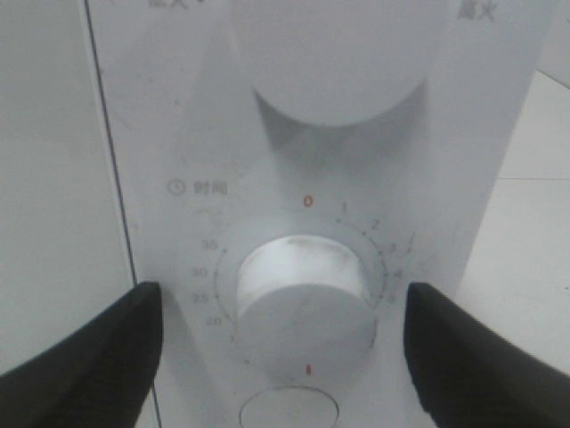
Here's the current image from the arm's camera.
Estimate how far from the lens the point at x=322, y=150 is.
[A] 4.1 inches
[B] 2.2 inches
[A] 4.1 inches
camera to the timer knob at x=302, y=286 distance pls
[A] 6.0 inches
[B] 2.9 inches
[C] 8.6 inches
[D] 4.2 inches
[D] 4.2 inches
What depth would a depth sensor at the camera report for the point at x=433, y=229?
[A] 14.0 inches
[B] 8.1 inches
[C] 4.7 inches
[C] 4.7 inches
